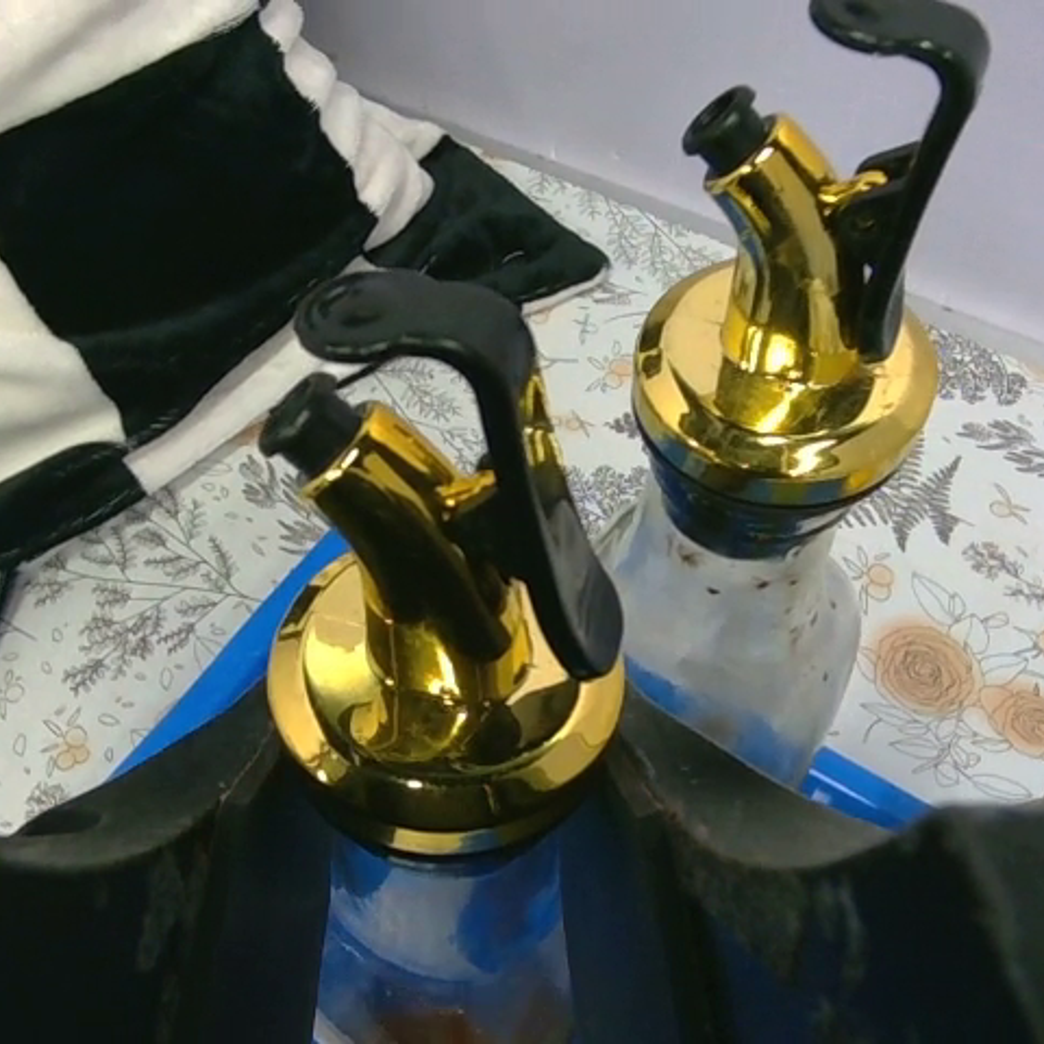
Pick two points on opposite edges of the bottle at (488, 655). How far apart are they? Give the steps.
Real size ≈ 3.5 cm
Edges: (271, 663), (619, 651)
Size in the image = √((619 - 271)² + (663 - 651)²) = 348 px
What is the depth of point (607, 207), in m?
0.531
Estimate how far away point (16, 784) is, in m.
0.370
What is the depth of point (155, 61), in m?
0.373
